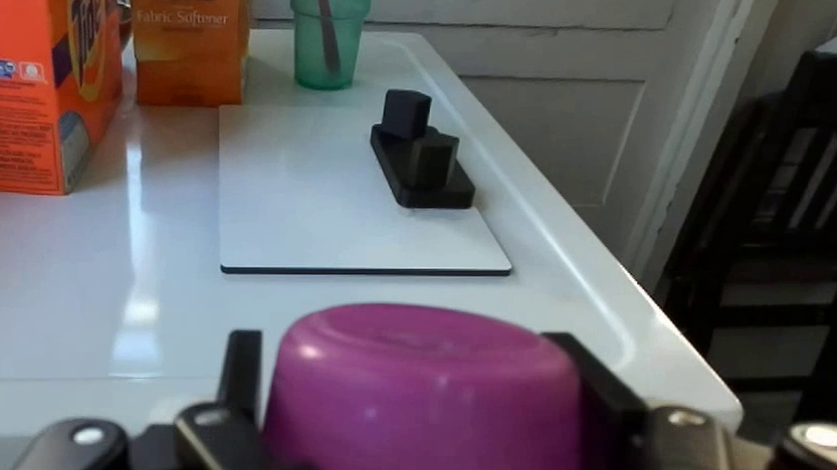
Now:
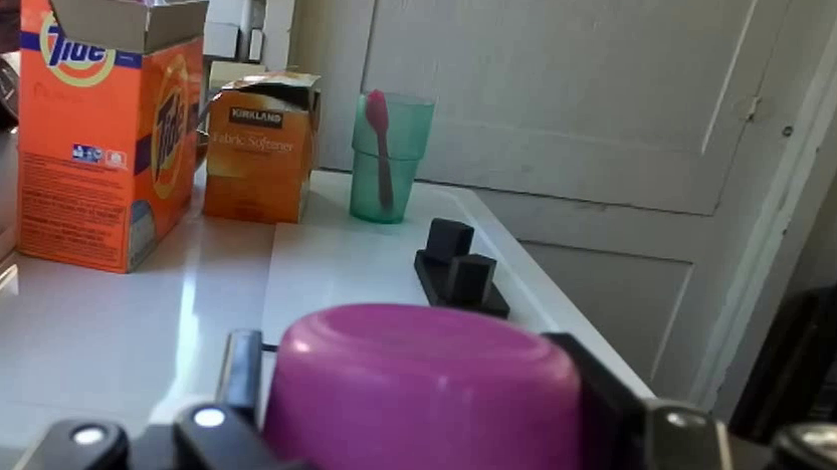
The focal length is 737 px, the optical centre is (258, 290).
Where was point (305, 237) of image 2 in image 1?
[252, 120]
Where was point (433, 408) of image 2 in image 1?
moved
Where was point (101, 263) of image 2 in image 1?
[36, 187]
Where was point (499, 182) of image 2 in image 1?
[447, 15]
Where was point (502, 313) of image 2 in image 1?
[468, 197]
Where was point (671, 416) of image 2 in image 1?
on the gripper
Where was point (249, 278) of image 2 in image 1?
[199, 181]
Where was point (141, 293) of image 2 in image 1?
[84, 217]
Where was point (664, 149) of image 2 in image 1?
out of view
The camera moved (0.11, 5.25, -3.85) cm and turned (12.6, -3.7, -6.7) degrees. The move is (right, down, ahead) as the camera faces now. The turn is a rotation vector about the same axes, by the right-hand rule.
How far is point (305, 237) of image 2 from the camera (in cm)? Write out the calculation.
Same point in image 1: (252, 120)
Lens distortion: small
Without the rotation = (252, 120) rotated by (-12.6, 3.7, 6.7) degrees = (309, 288)
Disparity in y = 288 - 237 = 51 px
Pixels from centre = 288 - 290 = -2 px
Depth = (focal length · move down - pixels from centre · move ahead) / disparity = (737 · 5.25 - (-2) · (-3.85)) / 51 = (3869.25 - 7.7) / 51 = 3861.55 / 51 = 75.7 cm
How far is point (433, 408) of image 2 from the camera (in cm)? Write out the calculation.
Same point in image 1: it moved, so can't triangulate
Depth by eye ≈ 12.1 cm
